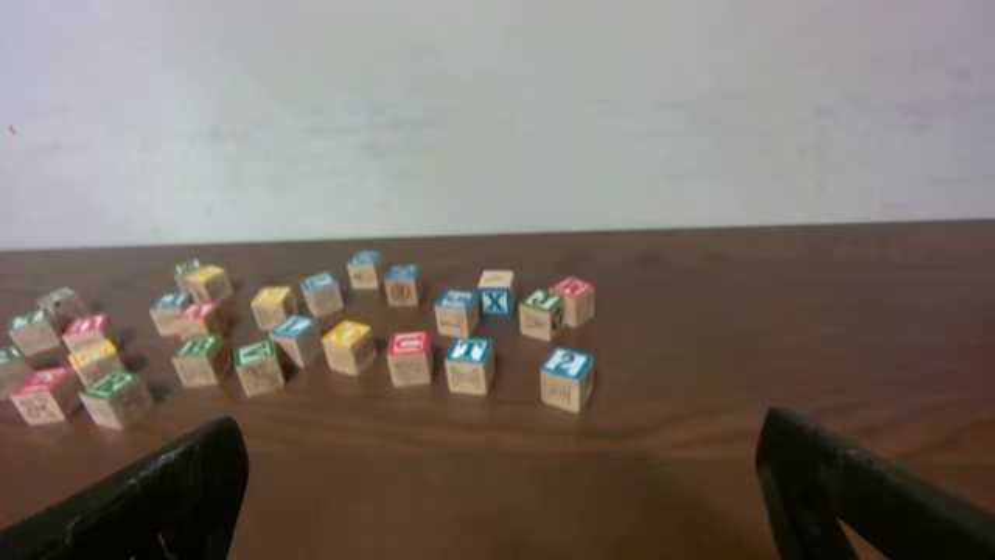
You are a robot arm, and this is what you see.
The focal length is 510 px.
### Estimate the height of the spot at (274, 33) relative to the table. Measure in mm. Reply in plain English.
Its height is 248 mm.

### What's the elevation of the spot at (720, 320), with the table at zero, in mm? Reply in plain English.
It's 0 mm up.

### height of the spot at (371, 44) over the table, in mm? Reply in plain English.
Its height is 229 mm.

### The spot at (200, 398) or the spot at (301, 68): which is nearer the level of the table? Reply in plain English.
It's the spot at (200, 398).

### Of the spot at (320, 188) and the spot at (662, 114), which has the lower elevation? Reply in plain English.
The spot at (320, 188) is lower.

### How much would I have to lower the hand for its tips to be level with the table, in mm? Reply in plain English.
I'd estimate 183 mm.

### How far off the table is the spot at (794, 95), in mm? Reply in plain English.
Its height is 148 mm.

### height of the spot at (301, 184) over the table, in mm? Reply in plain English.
Its height is 75 mm.

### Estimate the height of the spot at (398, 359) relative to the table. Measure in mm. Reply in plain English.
It's 26 mm up.

